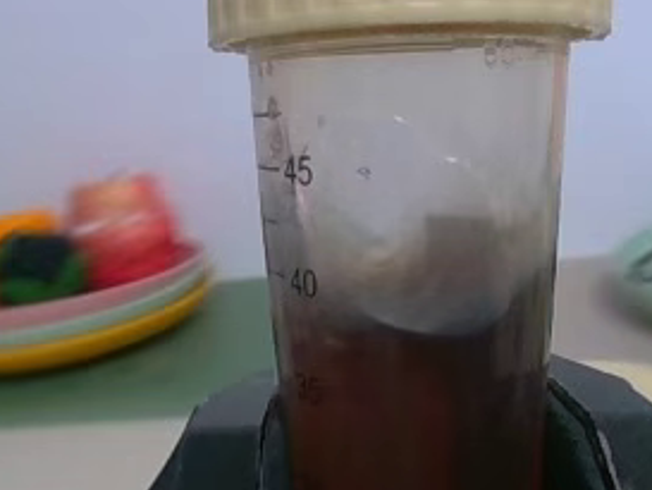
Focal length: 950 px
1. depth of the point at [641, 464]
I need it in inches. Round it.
The range from the camera to the point at [641, 464] is 3 in.
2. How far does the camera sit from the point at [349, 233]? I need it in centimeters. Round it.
The distance from the camera to the point at [349, 233] is 7 cm.
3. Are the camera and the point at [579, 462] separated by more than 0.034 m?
yes
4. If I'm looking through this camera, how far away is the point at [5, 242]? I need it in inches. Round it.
In this image, the depth of the point at [5, 242] is roughly 22 in.
